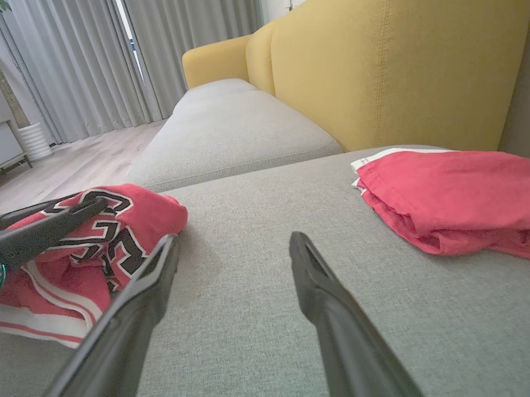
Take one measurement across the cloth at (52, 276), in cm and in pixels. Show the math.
True size ≈ 15.7 cm
Endpoints: (2, 331), (135, 185)
Size in the image = √((135 - 2)² + (331 - 185)²) = 197 px
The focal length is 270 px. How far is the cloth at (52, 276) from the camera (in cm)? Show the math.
Distance from the camera = focal length · true size / size in the image = 270 · 15.7 / 197 = 21.5 cm
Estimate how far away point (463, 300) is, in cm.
18.3
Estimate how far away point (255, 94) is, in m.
1.260
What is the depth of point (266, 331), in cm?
19.2
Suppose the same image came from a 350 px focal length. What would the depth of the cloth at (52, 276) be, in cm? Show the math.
Distance from the camera = focal length · true size / size in the image = 350 · 15.7 / 197 = 27.9 cm
